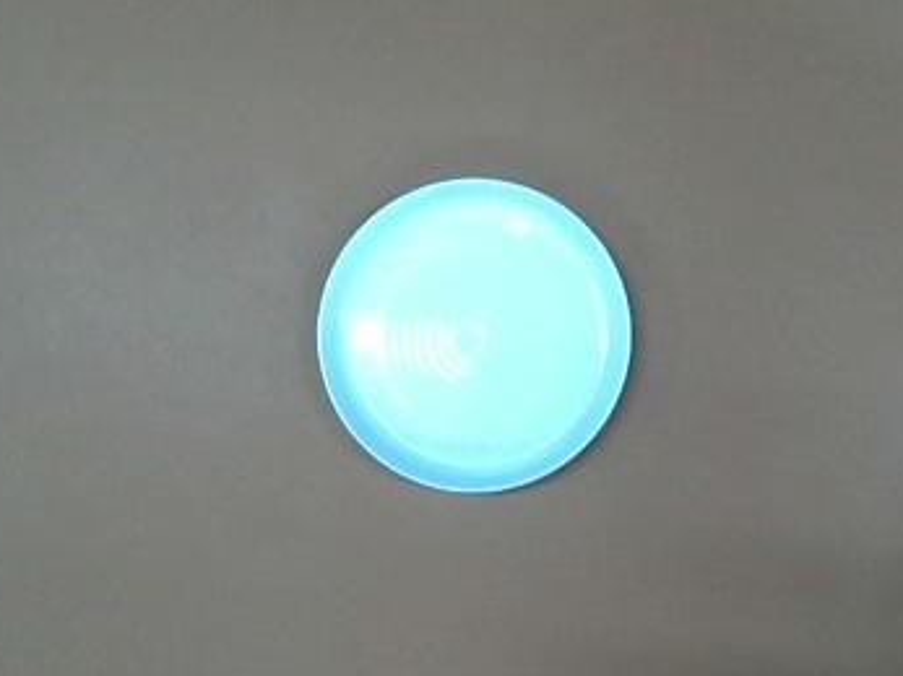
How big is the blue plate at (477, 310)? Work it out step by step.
Real span ≈ 18.5 cm
Opposite edges: (318, 335), (631, 335)
Span in the image = 631 − 318 = 313 px
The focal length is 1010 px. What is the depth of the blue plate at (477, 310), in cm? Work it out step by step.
Distance = focal length × real span / span in the image = 1010 × 18.5 / 313 = 59.7 cm
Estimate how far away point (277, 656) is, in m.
0.61
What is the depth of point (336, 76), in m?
0.61
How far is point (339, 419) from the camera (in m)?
0.61
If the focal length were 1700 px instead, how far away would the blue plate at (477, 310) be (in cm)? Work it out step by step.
Distance = focal length × real span / span in the image = 1700 × 18.5 / 313 = 100.5 cm
